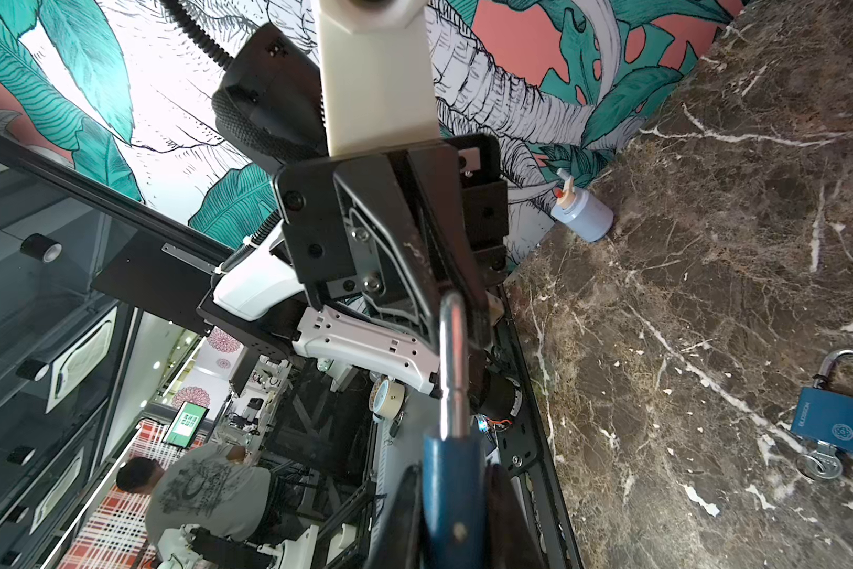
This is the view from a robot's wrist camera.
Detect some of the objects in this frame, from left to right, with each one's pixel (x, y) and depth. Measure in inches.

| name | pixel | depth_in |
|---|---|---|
| white plastic bottle | [577, 208] | 20.6 |
| small silver key | [822, 462] | 9.7 |

